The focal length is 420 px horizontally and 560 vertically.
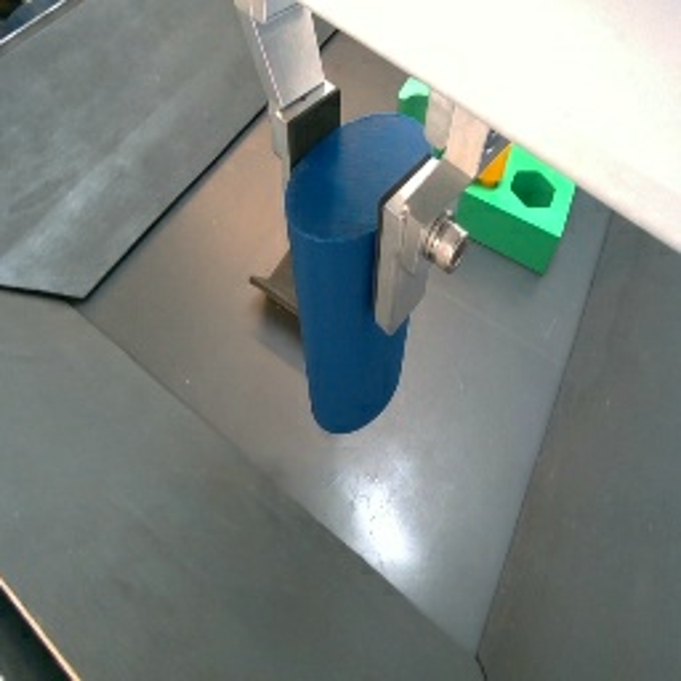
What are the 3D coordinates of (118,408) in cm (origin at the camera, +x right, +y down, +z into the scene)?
(-19.5, 4.6, 37.5)

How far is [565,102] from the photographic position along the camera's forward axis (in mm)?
58

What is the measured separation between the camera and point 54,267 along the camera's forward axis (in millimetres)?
475

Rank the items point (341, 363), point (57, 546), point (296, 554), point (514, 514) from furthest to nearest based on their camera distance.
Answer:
point (514, 514) → point (296, 554) → point (57, 546) → point (341, 363)

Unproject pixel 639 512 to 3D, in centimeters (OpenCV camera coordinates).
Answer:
(22.7, 9.6, 30.4)

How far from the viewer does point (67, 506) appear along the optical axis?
277 millimetres

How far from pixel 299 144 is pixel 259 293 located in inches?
14.51

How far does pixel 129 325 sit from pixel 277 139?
411mm

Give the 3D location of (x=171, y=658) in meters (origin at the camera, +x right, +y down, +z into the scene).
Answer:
(-0.090, 0.134, 0.230)

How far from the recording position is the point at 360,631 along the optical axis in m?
0.298

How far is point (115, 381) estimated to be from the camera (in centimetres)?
40.4

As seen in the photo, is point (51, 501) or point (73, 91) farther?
point (73, 91)

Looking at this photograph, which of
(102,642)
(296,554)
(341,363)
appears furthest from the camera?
(296,554)

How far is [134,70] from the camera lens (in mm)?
536

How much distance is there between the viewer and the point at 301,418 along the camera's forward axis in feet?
1.400

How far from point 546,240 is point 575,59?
1.522ft

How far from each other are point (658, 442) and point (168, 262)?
1.704 ft

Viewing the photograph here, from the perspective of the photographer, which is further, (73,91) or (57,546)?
(73,91)

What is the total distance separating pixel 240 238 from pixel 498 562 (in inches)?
15.71

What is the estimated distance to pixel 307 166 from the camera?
0.133 m

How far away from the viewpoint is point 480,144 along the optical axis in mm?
92

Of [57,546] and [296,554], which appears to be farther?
[296,554]

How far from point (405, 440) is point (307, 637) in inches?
7.14
